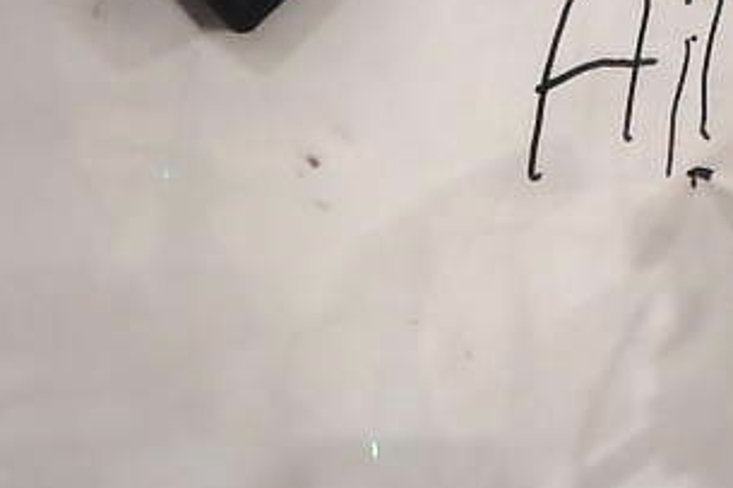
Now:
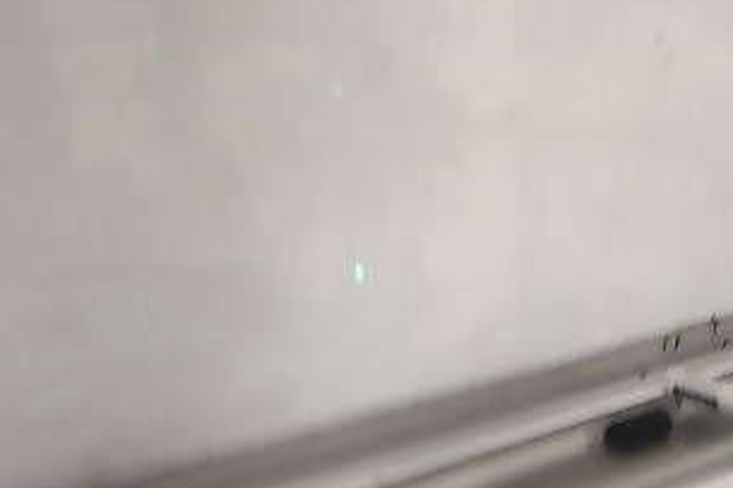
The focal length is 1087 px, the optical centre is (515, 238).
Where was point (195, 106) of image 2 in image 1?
[269, 422]
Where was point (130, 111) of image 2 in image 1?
[201, 434]
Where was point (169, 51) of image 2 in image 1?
[247, 369]
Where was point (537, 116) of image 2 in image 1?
[616, 394]
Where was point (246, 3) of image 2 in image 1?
[331, 312]
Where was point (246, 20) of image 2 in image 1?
[329, 329]
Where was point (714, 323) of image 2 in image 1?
out of view
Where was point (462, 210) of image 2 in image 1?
out of view
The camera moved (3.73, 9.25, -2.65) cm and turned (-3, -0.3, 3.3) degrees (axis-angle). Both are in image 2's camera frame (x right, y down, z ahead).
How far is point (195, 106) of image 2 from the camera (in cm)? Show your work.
Match in image 1: (269, 422)
Lens distortion: small
With the camera's turn undone = (269, 422) rotated by (3, 0.3, -3.3) degrees = (286, 377)
Parallax in y = 377 - 106 = 271 px
Pixels from centre = 377 - 238 = 139 px
Depth = (focal length * move down - pixels from centre * move ahead) / parallax = (1087 * 9.25 - 139 * (-2.65)) / 271 = (10054.75 - (-368.35)) / 271 = 10423.1 / 271 = 38.5 cm
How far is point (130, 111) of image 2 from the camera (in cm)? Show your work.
Match in image 1: (201, 434)
Lens distortion: small
With the camera's turn undone = (201, 434) rotated by (3, 0.3, -3.3) degrees = (220, 393)
Parallax in y = 393 - 111 = 282 px
Pixels from centre = 393 - 238 = 155 px
Depth = (focal length * move down - pixels from centre * move ahead) / parallax = (1087 * 9.25 - 155 * (-2.65)) / 282 = (10054.75 - (-410.75)) / 282 = 10465.5 / 282 = 37.1 cm
